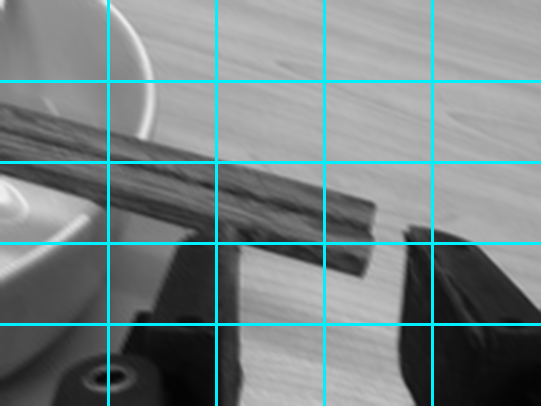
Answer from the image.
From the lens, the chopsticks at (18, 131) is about 9.8 cm away.
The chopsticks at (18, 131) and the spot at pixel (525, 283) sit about 17.0 cm from each other.
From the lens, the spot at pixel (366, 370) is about 17.5 cm away.
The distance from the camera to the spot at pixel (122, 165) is 9.7 cm.
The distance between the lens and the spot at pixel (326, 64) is 27.8 cm.
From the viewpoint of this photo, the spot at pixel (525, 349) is 7.0 cm away.
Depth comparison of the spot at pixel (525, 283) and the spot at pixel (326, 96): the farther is the spot at pixel (326, 96).
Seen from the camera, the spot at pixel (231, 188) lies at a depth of 9.7 cm.
